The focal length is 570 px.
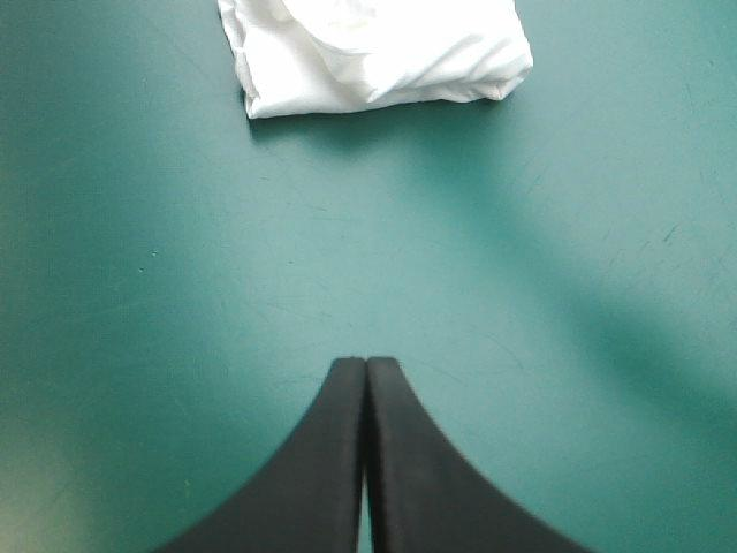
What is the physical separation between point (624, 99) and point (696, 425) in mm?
254

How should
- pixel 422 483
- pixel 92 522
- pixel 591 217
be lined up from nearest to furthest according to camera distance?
1. pixel 422 483
2. pixel 92 522
3. pixel 591 217

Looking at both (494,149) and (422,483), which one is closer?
(422,483)

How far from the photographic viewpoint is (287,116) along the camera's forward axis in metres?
0.419

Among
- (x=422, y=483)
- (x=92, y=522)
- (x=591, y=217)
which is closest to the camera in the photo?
(x=422, y=483)

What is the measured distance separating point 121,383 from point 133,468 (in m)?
0.050

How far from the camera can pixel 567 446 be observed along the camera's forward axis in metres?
0.381

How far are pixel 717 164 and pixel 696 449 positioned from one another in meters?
0.225

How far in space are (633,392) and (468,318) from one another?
4.96 inches

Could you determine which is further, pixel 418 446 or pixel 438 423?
pixel 438 423

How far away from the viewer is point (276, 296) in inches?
14.91

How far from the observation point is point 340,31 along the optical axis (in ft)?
1.447

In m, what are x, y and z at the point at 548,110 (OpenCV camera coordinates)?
(0.146, -0.110, 0.454)

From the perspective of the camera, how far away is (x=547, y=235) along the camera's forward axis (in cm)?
42.3

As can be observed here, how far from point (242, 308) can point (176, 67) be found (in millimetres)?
184

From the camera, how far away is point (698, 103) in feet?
1.570

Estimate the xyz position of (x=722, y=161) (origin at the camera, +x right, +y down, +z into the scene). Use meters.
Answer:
(0.290, -0.070, 0.466)

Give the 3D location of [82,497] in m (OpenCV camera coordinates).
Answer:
(-0.161, 0.143, 0.329)

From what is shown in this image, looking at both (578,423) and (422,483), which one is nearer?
(422,483)

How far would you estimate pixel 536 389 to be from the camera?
1.273ft

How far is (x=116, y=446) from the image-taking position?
1.113ft

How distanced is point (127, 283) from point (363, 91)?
21.3 centimetres

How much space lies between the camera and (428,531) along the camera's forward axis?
62 millimetres
